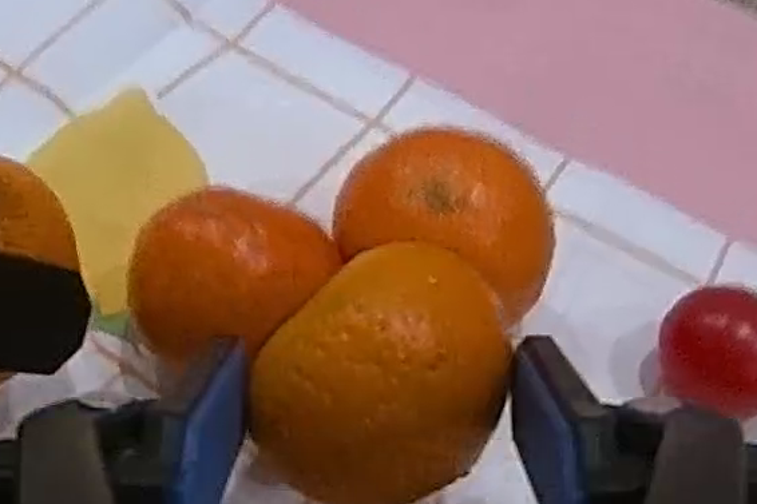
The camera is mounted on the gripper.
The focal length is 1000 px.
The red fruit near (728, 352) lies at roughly 19.8 cm from the camera.
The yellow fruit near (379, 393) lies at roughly 12.4 cm from the camera.
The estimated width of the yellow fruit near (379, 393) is 3.8 cm.
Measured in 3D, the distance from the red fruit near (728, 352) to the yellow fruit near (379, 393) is 10.5 cm.
